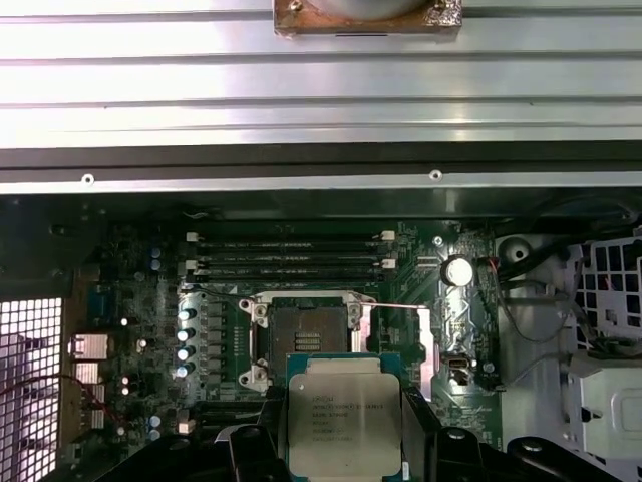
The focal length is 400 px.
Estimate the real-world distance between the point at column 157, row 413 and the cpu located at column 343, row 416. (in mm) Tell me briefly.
About 203 mm, straight-line.
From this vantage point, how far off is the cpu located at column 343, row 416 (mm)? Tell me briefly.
The depth is 149 mm.
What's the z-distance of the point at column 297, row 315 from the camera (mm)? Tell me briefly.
I'd estimate 296 mm.
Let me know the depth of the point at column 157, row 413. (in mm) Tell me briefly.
293 mm.
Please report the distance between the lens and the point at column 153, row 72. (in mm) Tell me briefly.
About 335 mm.
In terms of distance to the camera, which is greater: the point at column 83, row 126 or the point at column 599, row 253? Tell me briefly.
That would be the point at column 83, row 126.
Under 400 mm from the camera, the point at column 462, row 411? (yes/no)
yes
